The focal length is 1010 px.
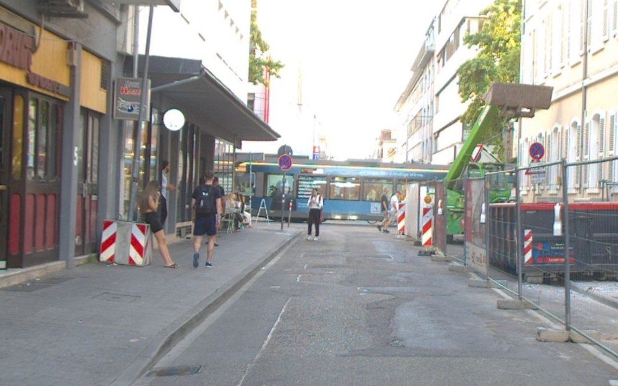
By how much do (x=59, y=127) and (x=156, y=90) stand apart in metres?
7.09

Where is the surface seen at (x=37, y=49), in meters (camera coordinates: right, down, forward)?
(-3.89, -1.96, 14.81)

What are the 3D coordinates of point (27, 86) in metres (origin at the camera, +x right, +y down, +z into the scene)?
(-4.00, -1.44, 14.72)

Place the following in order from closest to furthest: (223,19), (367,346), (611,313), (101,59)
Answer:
1. (367,346)
2. (611,313)
3. (101,59)
4. (223,19)

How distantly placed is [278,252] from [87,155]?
9084mm

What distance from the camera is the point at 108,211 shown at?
19.4 m

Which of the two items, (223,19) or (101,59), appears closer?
(101,59)

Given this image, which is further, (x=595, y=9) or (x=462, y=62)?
(x=462, y=62)

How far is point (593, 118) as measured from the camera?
2921cm

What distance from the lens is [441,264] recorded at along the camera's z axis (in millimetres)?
23531

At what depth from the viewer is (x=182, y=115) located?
2427cm

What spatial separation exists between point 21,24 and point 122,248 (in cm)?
581

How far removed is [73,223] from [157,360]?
7.62 meters

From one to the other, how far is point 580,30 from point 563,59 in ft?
8.41

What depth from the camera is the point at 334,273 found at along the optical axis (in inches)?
784

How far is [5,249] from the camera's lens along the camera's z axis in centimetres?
1475

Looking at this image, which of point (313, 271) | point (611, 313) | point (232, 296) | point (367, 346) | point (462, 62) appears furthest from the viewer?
point (462, 62)

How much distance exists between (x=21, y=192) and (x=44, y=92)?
153 cm

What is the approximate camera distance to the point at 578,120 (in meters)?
31.5

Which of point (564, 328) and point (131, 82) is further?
point (131, 82)

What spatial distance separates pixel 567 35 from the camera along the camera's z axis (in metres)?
32.8

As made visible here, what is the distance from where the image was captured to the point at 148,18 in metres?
21.7

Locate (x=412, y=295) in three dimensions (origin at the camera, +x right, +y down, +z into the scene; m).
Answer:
(1.66, 1.56, 16.11)
